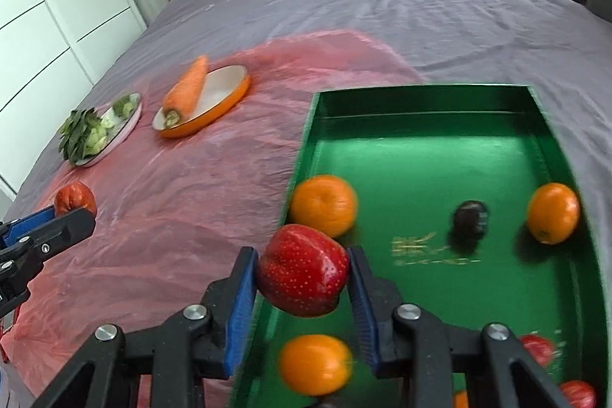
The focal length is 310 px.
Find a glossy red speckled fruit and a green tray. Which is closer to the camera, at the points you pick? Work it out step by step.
Glossy red speckled fruit: at (303, 275), depth ≈ 9.8 cm
Green tray: at (414, 151), depth ≈ 25.2 cm
Comparison: 9.8 < 25.2
Closer to the camera: glossy red speckled fruit
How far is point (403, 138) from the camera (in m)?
0.27
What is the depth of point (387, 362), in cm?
6.0
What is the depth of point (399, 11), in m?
0.49
